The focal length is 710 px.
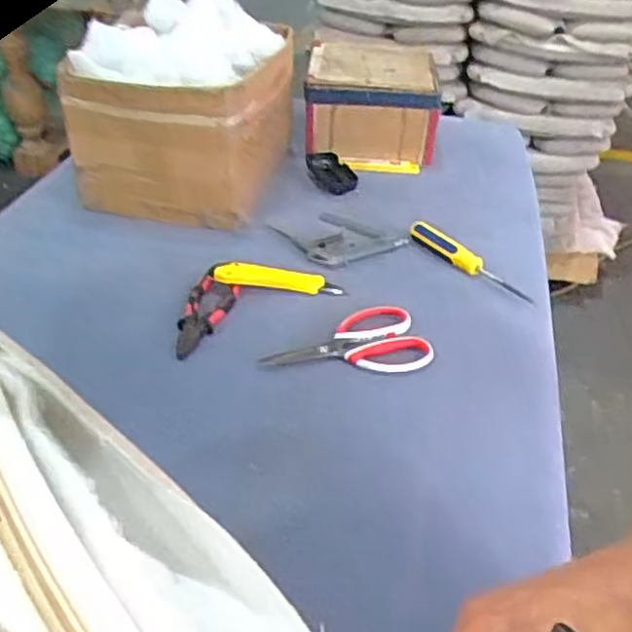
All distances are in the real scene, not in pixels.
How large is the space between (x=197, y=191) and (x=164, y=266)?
121 mm

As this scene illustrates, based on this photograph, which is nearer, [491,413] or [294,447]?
[294,447]

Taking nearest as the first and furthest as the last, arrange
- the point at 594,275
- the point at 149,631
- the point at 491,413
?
the point at 149,631, the point at 491,413, the point at 594,275

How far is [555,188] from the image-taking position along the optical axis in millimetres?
2096

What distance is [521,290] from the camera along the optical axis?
91.7 cm

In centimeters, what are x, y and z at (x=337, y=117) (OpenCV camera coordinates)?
(3.5, -32.5, 117.3)

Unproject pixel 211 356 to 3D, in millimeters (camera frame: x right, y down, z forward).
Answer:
(-111, 44, 762)

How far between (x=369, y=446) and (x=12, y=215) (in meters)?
0.635

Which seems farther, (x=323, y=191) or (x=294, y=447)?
(x=323, y=191)

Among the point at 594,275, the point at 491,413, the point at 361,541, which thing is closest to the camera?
the point at 361,541

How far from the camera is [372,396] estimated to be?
28.53 inches

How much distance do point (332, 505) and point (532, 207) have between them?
671mm

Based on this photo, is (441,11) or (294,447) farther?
(441,11)

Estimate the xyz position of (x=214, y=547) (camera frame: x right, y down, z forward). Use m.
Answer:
(-0.050, 0.115, 0.352)

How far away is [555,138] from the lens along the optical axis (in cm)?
200.5

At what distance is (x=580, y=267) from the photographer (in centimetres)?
227.8

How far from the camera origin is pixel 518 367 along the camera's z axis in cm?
79.2

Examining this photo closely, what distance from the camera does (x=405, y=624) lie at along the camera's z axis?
1.720 feet

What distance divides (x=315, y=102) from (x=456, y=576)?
807mm

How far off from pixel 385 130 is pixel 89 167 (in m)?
0.485

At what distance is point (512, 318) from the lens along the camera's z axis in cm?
86.8

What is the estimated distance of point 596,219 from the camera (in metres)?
2.376

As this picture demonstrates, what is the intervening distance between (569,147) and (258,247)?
4.520 ft
